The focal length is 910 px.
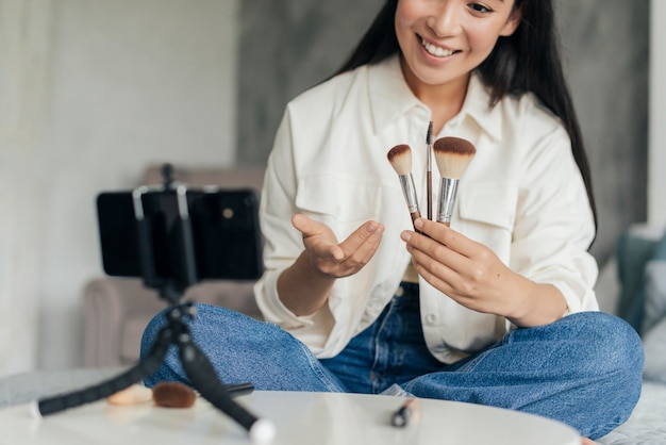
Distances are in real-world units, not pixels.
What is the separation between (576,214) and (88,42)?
2388 millimetres

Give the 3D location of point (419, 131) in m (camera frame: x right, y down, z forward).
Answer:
(0.14, -0.15, 1.46)

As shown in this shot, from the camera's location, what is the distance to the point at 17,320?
3045 mm

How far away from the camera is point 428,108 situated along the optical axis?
57.9 inches

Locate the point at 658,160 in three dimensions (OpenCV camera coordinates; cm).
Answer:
(84, -16, 234)

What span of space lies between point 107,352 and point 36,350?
52cm

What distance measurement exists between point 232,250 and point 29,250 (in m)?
2.42

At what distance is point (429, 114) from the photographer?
146 centimetres

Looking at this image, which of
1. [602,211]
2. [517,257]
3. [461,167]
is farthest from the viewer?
[602,211]

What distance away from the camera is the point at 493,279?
105 centimetres

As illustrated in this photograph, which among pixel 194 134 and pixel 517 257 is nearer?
pixel 517 257

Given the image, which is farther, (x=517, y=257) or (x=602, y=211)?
(x=602, y=211)

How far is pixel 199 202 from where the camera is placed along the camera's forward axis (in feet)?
2.82

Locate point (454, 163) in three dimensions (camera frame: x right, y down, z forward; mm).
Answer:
(134, -65, 993)

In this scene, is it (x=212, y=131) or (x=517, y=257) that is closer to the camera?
(x=517, y=257)

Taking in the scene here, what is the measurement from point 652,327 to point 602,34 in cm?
104

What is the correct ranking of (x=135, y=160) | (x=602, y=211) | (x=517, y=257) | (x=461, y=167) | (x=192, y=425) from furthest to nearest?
1. (x=135, y=160)
2. (x=602, y=211)
3. (x=517, y=257)
4. (x=461, y=167)
5. (x=192, y=425)

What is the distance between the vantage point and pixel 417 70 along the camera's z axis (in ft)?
4.49

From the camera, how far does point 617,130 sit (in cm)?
260

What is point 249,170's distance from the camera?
11.1 feet

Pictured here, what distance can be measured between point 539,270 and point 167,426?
2.35ft

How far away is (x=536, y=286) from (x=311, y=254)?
30 centimetres

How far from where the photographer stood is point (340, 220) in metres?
1.42
